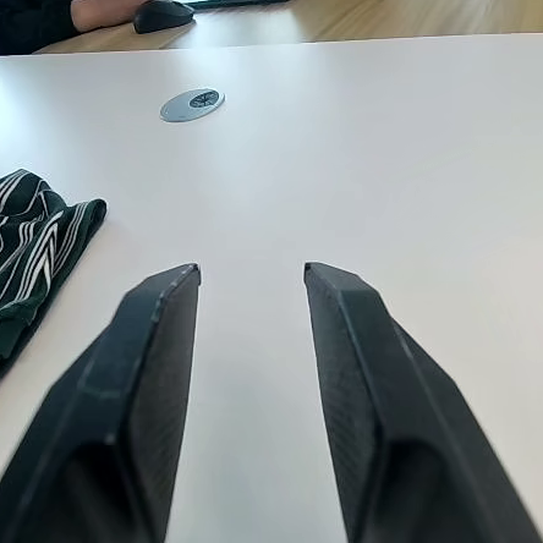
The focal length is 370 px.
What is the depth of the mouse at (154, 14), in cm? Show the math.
Physical size ≈ 9.5 cm
Opposite edges: (134, 19), (191, 7)
Size in the image = √((191 − 134)² + (19 − 7)²) = 58 px
Depth = focal length × physical size / size in the image = 370 × 9.5 / 58 = 60.6 cm
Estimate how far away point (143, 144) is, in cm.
30.8
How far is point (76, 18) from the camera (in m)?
0.684
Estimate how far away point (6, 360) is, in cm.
17.9
